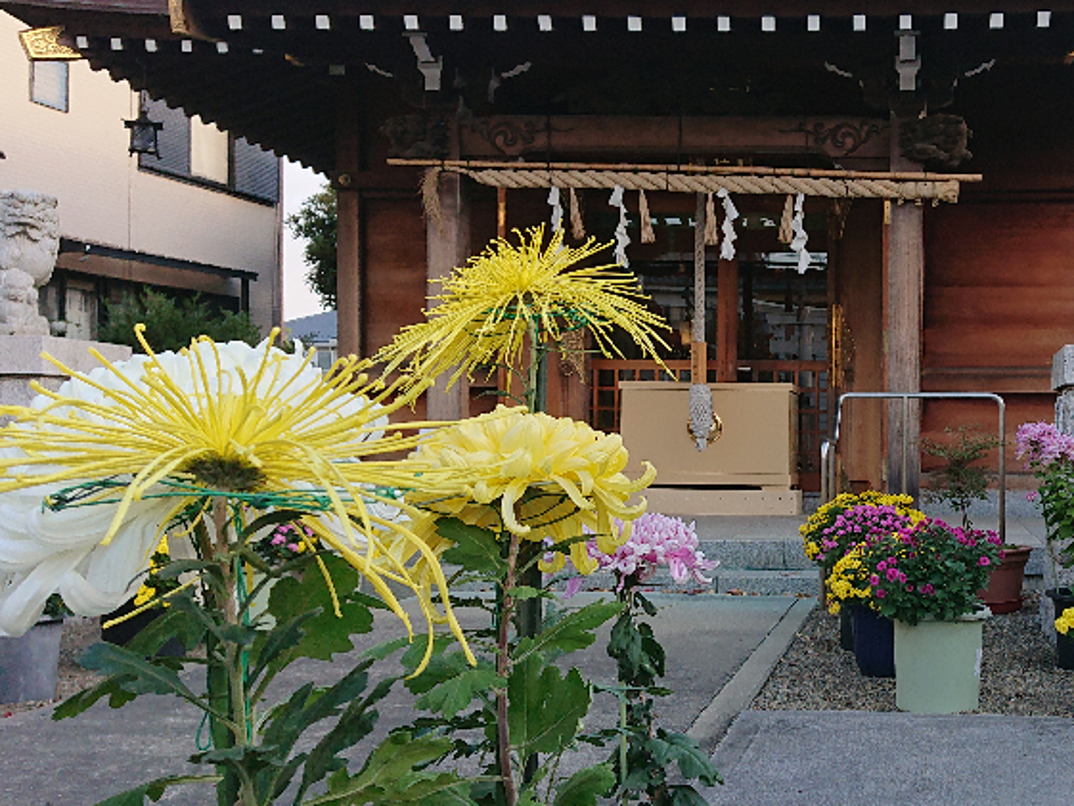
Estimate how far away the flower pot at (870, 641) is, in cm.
631.2
